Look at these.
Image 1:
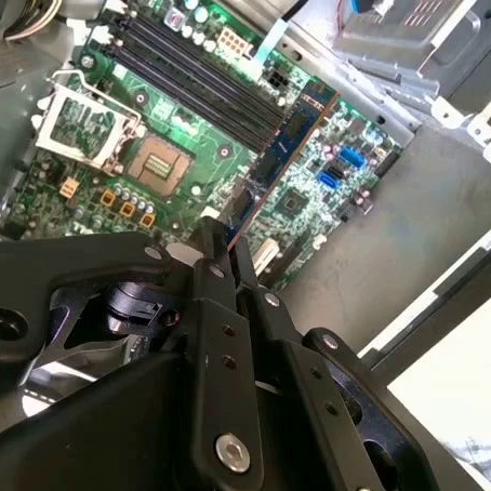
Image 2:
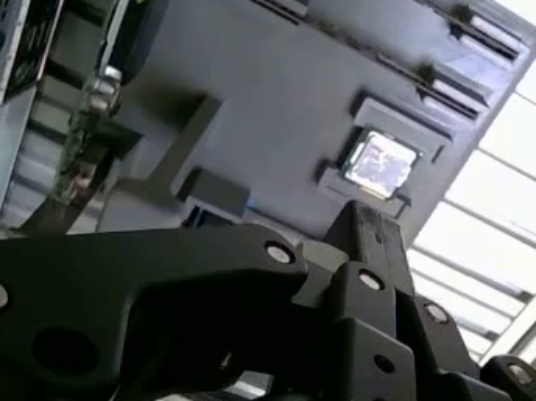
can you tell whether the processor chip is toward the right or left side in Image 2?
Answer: right
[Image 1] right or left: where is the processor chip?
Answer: left
